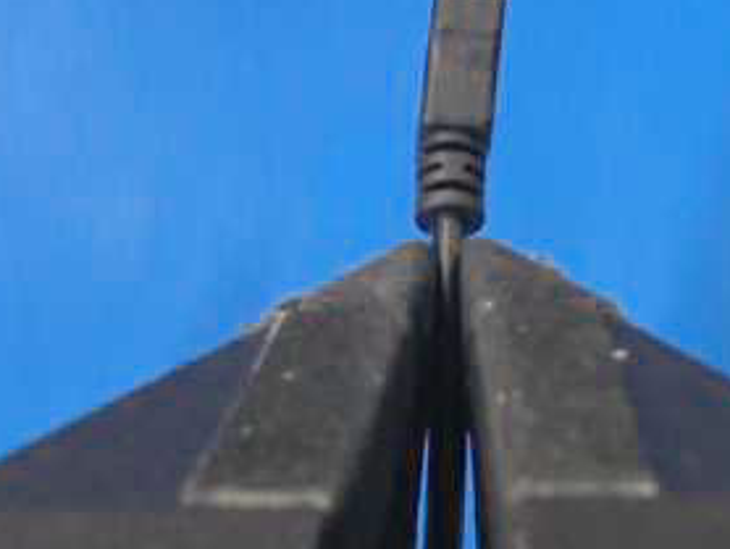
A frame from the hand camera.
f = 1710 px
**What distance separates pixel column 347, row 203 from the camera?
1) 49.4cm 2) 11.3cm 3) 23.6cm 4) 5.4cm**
3

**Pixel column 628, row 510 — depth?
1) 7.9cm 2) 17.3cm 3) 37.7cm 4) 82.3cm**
1

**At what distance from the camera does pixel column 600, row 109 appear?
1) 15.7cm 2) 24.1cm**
2

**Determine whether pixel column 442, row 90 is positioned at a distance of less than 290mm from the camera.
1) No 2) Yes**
2

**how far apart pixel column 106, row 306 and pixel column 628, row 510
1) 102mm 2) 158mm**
2

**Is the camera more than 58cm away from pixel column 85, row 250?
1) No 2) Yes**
1

